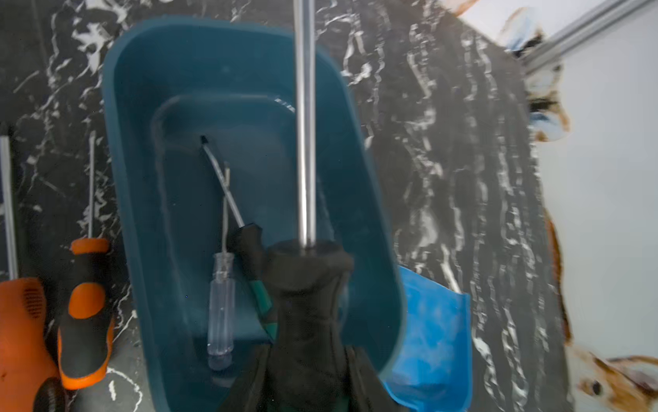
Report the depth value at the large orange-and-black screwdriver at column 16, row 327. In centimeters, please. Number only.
13

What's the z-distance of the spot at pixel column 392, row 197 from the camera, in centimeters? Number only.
30

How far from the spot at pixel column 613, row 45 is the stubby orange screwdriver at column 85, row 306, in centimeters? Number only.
79

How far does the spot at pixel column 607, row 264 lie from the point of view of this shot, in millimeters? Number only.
450

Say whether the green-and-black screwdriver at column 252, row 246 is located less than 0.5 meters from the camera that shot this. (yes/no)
yes

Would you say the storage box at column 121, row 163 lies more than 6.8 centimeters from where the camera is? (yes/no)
yes

